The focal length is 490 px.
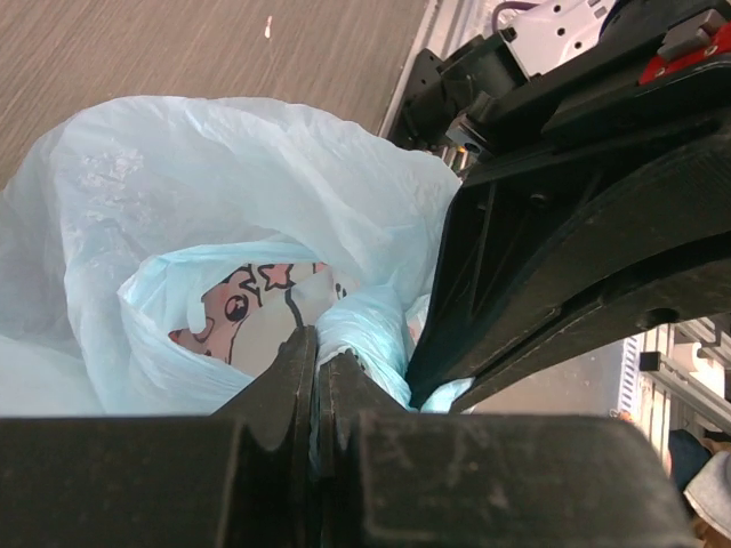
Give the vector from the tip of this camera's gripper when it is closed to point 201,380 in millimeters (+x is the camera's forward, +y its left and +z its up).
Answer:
(25, 43, -20)

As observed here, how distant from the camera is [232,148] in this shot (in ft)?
0.694

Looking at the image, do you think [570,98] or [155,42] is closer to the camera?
[570,98]

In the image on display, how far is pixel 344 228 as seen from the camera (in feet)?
0.653

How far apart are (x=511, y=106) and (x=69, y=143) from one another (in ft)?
0.625

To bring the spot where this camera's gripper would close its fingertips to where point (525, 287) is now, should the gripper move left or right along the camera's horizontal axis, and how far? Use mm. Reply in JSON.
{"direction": "right", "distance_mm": 58}

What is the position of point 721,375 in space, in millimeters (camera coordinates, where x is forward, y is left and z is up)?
(855, -580, -166)

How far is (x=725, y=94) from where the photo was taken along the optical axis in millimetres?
97

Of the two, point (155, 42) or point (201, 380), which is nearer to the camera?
point (201, 380)

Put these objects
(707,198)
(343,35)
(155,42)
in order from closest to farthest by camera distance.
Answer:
(707,198)
(155,42)
(343,35)

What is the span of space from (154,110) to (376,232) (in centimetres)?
11.5

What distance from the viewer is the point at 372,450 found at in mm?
34

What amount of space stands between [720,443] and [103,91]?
1.002m

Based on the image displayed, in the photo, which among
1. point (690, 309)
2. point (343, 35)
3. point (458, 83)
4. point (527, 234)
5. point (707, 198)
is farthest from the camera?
point (343, 35)

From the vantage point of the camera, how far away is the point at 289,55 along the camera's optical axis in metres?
0.493

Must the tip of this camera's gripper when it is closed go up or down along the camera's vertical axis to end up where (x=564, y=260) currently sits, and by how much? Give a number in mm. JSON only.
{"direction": "up", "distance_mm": 22}

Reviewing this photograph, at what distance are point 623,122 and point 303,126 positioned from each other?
5.24 inches

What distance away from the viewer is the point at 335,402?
87mm

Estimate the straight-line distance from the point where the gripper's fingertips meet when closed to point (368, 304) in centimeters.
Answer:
2.9

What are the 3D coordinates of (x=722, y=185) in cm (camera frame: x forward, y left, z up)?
(9.9, -6.7, 1.7)

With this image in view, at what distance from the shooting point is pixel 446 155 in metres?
0.565

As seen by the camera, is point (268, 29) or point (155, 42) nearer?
point (155, 42)

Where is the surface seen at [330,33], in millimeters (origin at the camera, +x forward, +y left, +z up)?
(531, 39, 260)

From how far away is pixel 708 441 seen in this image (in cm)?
86.5

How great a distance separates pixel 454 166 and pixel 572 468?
0.557m

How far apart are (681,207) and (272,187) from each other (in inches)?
5.92

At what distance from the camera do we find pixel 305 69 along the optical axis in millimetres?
501
